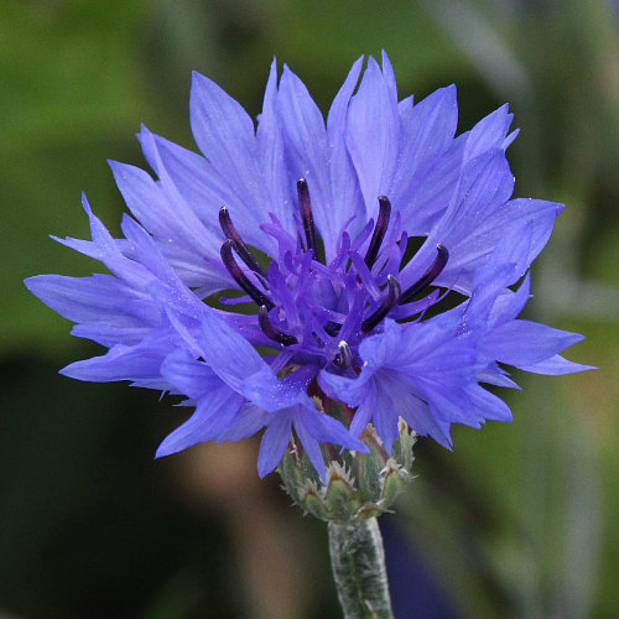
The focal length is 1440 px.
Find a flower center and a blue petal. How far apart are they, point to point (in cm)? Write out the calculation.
Flower center: at (331, 287), depth ≈ 10.5 cm
Blue petal: at (342, 161), depth ≈ 10.7 cm
Gap across the image ≈ 0.9 cm
Depth gap = 10.7 − 10.5 = 0.2 cm
Distance = √(gap across the image² + depth gap²) = √(0.9² + 0.2²) = 0.9 cm
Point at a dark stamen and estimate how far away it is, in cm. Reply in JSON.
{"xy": [307, 217], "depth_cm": 10.8}
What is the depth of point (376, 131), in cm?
10.3
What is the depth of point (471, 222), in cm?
10.1
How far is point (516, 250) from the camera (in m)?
0.093
